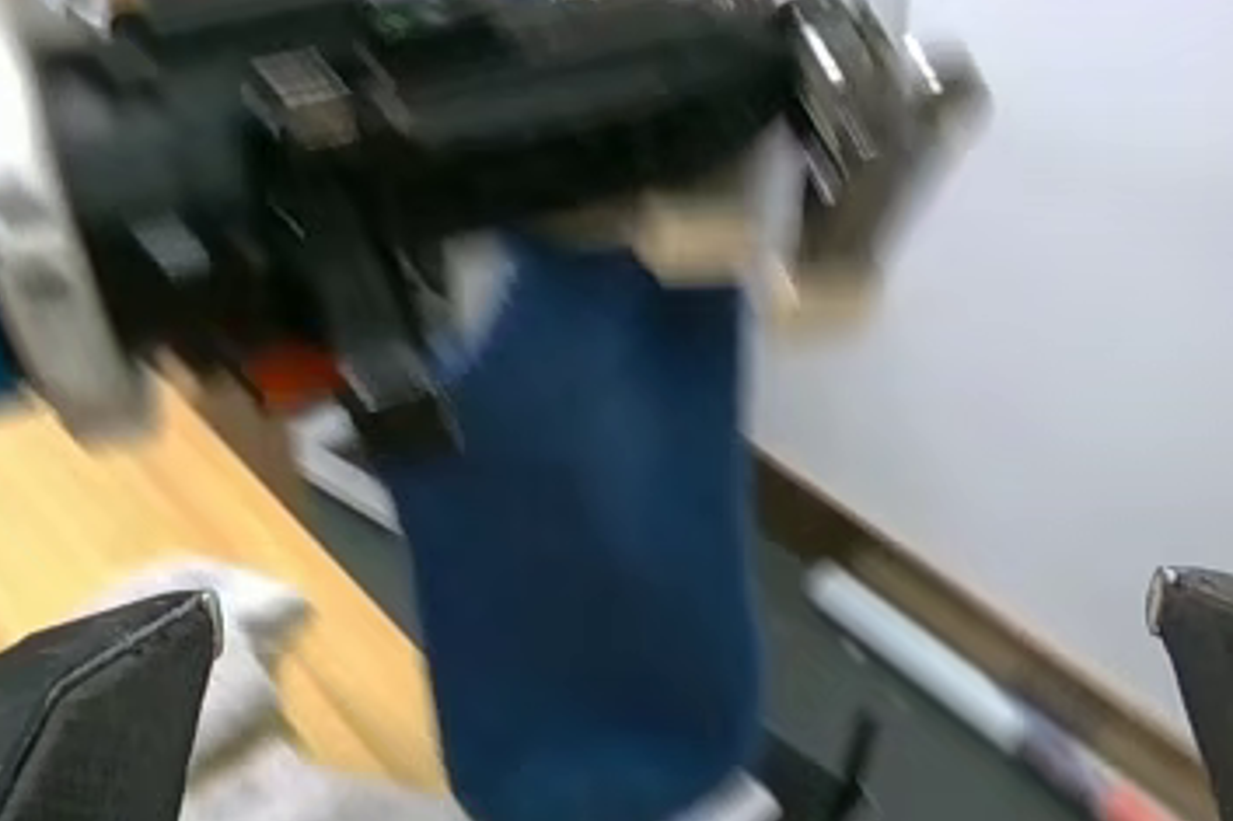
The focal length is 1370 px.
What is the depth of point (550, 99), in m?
0.190
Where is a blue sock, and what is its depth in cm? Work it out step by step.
Pixel: (581, 539)
Edges: (414, 558), (749, 541)
Size in pixels = √((749 − 414)² + (558 − 541)²) = 335 px
Physical size ≈ 7.7 cm
Distance = focal length × physical size ÷ size in pixels = 1370 × 7.7 ÷ 335 = 31.5 cm
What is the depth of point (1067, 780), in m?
1.141
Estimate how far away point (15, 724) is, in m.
0.074
